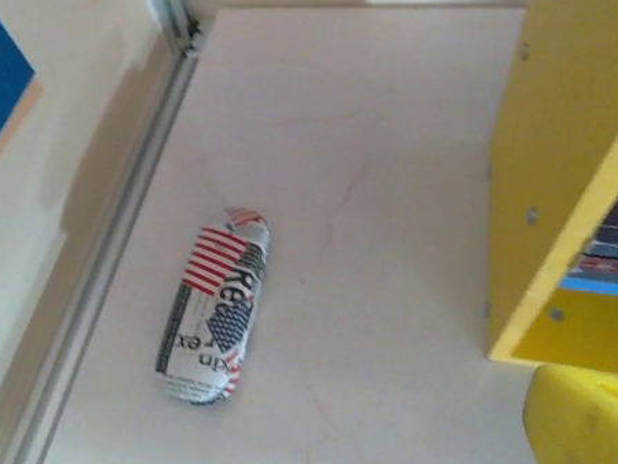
What is the true length of the printed can at pixel x=216, y=307, not its size in pixels? Measure in m. Digits only.
Answer:
0.158
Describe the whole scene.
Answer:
A pale, flat surface with a few faint reddish marks holds one long, rounded item printed with flag patterns and dark text. A metal-coloured rail and a light wall run along the left, with part of something blue in the top corner. On the right is a yellow shelf unit with some items inside, and a yellow piece that may be part of the gripper pokes into the lower right corner.
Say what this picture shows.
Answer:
A rounded, elongated object printed with stars, stripes and lettering lies on a pale surface near a yellow shelf unit.
What gripper opening do I need for the printed can at pixel x=216, y=307? Measure in m. Digits only.
Answer:
0.062
How far from the camera would you say the printed can at pixel x=216, y=307 is? Measure in m. Digits only.
Answer:
0.403
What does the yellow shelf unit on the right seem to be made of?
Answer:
Painted wood or board
